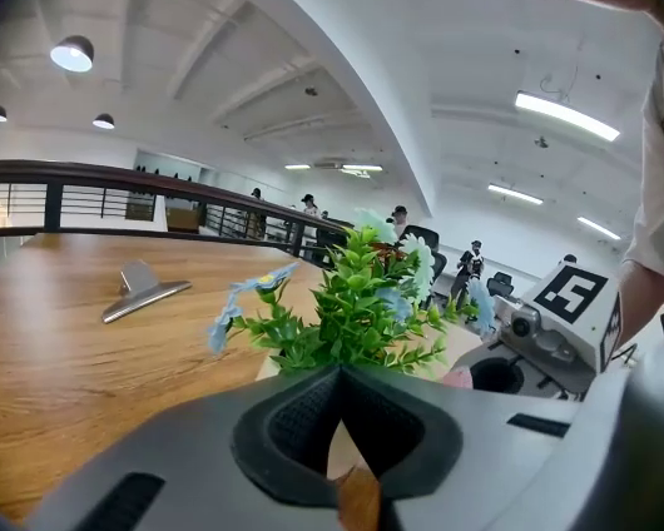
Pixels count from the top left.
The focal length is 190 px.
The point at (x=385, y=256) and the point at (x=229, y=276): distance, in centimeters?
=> Around 42.3 cm, point to point.
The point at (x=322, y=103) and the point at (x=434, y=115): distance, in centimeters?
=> Around 204.9 cm, point to point.
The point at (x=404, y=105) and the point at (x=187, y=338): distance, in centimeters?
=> Around 265.6 cm, point to point.
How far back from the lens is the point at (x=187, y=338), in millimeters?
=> Depth: 192 mm.
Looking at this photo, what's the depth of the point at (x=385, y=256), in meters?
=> Close to 0.114 m.
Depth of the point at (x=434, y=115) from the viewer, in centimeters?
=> It's 242.6 cm away.
